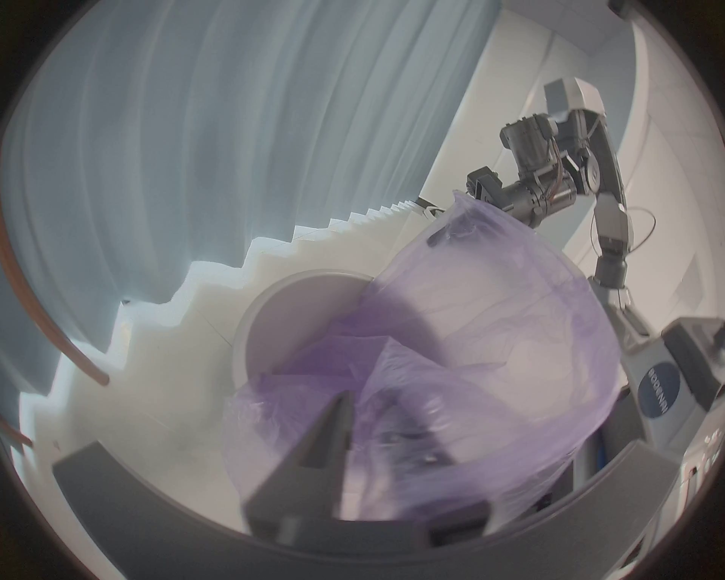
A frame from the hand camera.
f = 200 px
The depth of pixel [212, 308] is 392 millimetres.
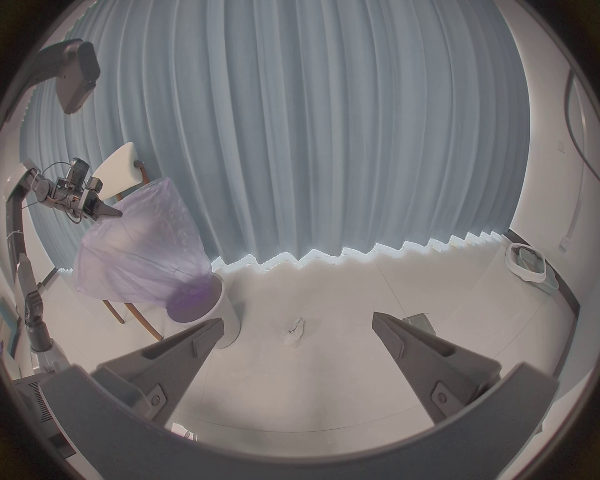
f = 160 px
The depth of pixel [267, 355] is 509 millimetres.
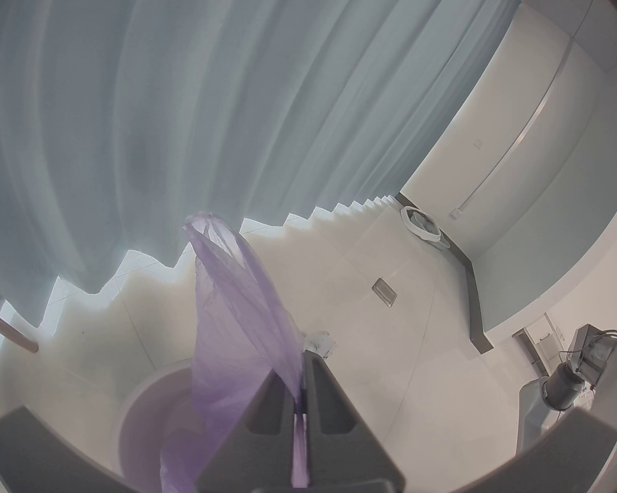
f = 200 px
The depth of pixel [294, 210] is 799 millimetres.
